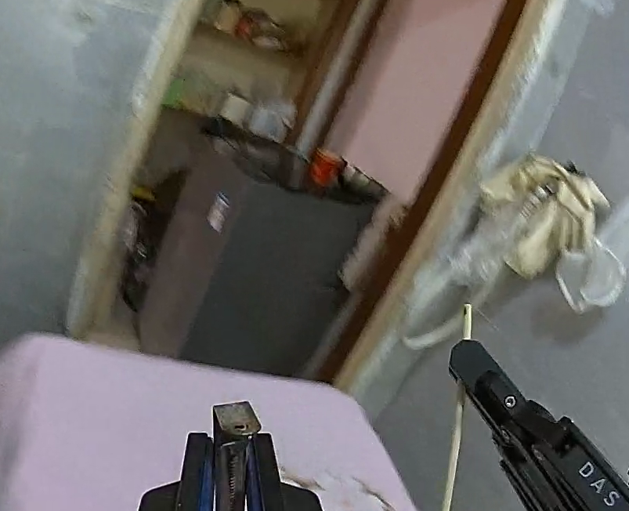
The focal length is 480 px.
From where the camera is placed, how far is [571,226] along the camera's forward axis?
2.901 feet

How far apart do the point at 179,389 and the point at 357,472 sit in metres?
0.256

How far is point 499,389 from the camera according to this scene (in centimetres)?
19.3

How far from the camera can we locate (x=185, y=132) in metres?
2.033

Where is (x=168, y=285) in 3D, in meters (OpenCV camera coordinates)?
(-0.499, 0.100, 1.609)

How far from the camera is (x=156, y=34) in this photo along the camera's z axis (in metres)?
0.711

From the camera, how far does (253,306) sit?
1455 mm

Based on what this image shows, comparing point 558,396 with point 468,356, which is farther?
point 558,396

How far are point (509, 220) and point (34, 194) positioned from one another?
92.8 centimetres

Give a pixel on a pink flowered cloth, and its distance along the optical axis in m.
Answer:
(95, 429), 0.432 m

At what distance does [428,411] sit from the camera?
1.156 meters

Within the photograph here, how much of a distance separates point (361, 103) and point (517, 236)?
1116mm

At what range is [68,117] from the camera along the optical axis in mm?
707

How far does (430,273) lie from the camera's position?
110.6 cm

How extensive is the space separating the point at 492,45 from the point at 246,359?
1.194m

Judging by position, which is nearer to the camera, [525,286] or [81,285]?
[81,285]

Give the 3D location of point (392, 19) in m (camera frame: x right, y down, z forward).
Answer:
(0.354, -0.983, 1.829)

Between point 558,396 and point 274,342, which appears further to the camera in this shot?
point 274,342
